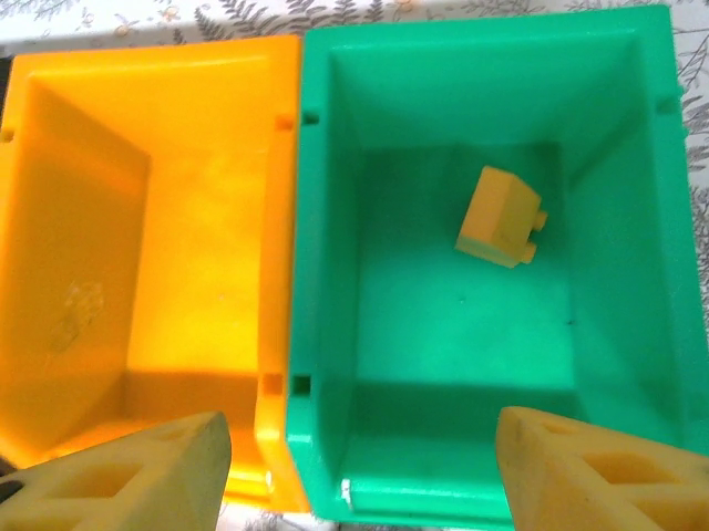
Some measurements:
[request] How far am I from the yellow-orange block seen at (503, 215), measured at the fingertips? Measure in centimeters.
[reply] 11.5 centimeters
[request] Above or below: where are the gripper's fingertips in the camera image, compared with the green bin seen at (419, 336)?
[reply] below
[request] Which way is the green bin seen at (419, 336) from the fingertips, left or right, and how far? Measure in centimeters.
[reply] right 2.8 centimeters
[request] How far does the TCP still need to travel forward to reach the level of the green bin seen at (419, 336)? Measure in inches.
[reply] 4.0 inches
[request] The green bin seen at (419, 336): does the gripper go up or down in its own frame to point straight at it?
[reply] down
